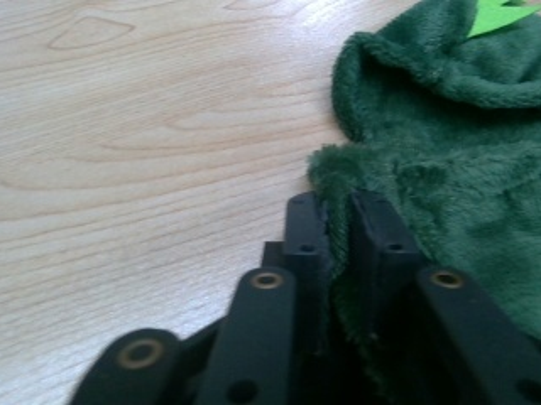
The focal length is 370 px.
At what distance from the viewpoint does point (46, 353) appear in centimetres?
9.9

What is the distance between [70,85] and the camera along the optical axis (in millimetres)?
135

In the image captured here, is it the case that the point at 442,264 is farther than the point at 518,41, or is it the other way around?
the point at 518,41

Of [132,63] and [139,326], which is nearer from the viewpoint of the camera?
[139,326]

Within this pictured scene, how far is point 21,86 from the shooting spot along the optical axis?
0.134 m

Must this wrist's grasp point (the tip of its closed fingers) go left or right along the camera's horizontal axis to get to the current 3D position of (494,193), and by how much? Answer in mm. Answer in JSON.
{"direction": "right", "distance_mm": 41}

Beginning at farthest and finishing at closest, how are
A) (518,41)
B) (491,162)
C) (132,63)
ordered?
(132,63) → (518,41) → (491,162)

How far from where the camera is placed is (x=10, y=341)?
0.100m

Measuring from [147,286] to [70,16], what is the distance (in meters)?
0.114

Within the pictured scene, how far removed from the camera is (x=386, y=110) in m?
0.117

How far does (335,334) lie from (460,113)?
3.26 inches

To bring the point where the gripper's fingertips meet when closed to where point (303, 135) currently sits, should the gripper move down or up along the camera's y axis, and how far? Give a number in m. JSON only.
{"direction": "up", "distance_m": 0.031}

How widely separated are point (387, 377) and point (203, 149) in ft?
0.291

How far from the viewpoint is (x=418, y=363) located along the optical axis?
0.065 m

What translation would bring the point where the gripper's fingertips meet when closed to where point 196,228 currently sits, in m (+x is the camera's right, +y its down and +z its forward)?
(-0.040, 0.000, 0.002)

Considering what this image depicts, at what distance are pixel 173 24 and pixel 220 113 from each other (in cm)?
4.8

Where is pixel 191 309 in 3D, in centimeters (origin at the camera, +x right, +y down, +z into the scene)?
(-2.2, 3.0, 10.4)

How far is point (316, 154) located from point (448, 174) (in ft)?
0.139

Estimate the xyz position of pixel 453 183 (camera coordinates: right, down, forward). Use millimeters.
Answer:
(48, -5, 93)

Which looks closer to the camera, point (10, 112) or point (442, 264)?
point (442, 264)

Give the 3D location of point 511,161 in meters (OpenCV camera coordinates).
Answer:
(0.066, -0.011, 0.095)

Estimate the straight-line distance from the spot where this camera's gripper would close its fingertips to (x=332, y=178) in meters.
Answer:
0.020

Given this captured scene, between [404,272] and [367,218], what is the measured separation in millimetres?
16

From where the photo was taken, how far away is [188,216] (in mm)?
116

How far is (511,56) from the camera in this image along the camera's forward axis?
11.4 centimetres

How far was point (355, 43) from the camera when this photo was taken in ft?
0.365

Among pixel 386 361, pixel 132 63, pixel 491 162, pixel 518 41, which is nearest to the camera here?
pixel 386 361
